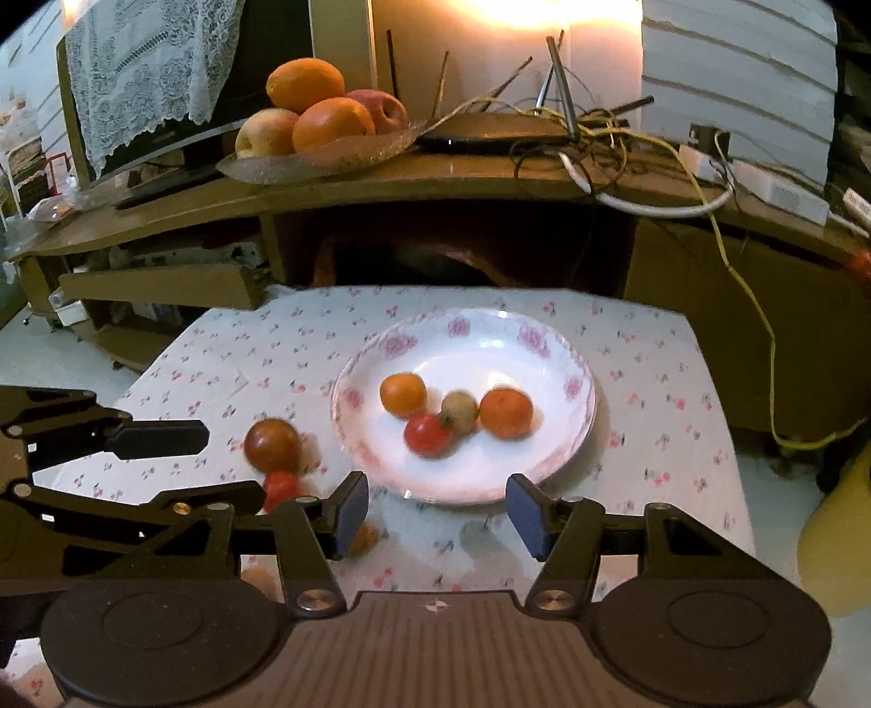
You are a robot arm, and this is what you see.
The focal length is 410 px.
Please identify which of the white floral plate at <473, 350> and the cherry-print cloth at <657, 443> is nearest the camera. the cherry-print cloth
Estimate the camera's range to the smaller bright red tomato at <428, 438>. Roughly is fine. 24 cm
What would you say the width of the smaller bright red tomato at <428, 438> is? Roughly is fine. 3 cm
